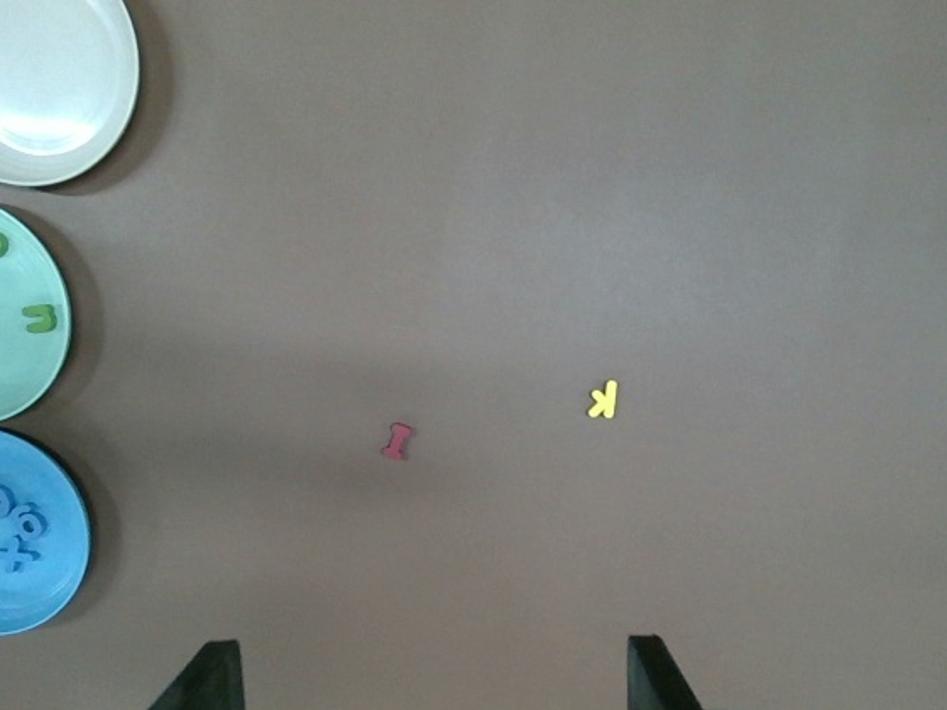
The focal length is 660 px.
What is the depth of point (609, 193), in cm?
55.6
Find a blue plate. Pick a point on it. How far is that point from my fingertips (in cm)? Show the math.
Where the fingertips would meet: at (437, 646), depth ≈ 16.4 cm
Blue plate: at (12, 524), depth ≈ 60.4 cm
Ahead = object depth - fingertip depth = 60.4 - 16.4 = 44.0 cm
Right of the fingertips ≈ -42.5 cm
Down from the fingertips ≈ 4.9 cm
Straight-line distance = √(ahead² + right² + down²) = √(44.0² + (-42.5)² + 4.9²) = 61.4 cm
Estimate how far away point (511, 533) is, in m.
0.603
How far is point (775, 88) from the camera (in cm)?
54.0
